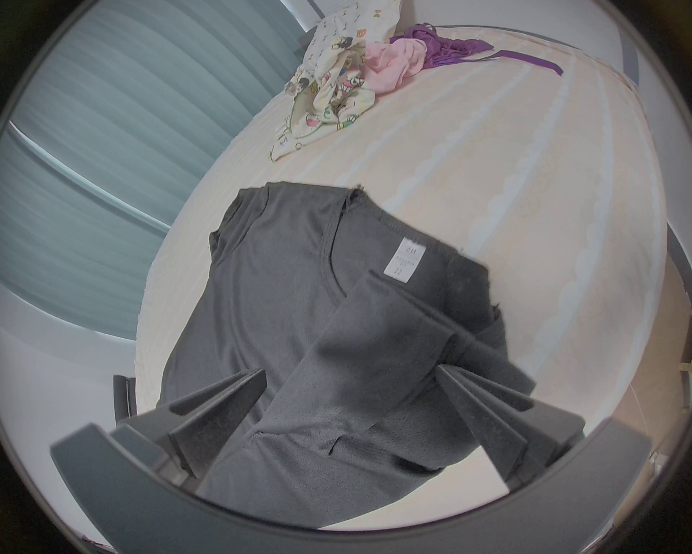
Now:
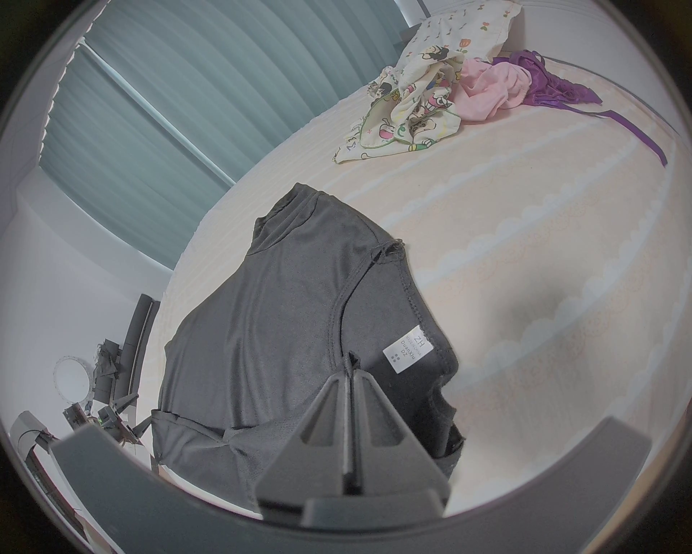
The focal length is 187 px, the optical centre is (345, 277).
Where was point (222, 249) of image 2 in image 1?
[180, 284]
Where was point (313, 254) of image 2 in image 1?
[281, 233]
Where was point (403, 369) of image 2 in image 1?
[409, 276]
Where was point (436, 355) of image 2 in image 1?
[431, 252]
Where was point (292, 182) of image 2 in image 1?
[234, 192]
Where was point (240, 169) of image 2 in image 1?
[172, 212]
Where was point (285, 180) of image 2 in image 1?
[225, 195]
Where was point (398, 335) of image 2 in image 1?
[390, 255]
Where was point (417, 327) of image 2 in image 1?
[404, 239]
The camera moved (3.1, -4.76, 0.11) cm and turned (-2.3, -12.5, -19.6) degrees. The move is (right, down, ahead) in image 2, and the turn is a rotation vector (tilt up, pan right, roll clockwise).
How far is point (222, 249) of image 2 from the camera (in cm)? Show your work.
In image 1: (180, 284)
Lens distortion: too large to triangulate
Estimated depth ≈ 45.2 cm
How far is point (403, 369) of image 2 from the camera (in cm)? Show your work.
In image 1: (409, 276)
Lens distortion: too large to triangulate
Estimated depth ≈ 11.6 cm
